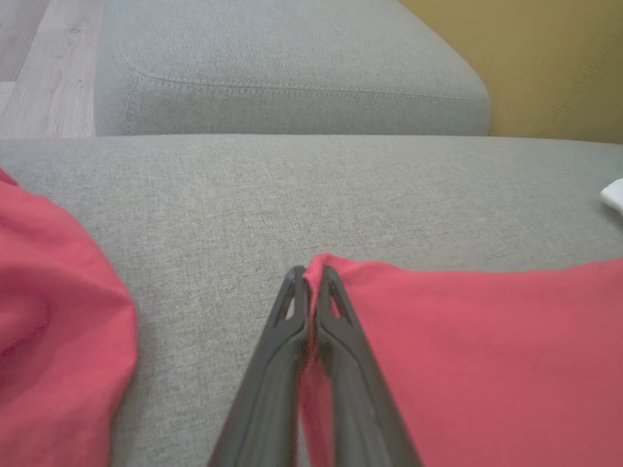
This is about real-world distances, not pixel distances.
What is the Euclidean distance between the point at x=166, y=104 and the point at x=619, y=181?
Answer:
414 mm
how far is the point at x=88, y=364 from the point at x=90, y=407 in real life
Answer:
15 mm
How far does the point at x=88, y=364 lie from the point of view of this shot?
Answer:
102 mm
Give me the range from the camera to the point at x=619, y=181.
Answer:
257 mm
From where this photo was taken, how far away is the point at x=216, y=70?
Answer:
355 mm
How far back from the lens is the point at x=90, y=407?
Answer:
92 mm
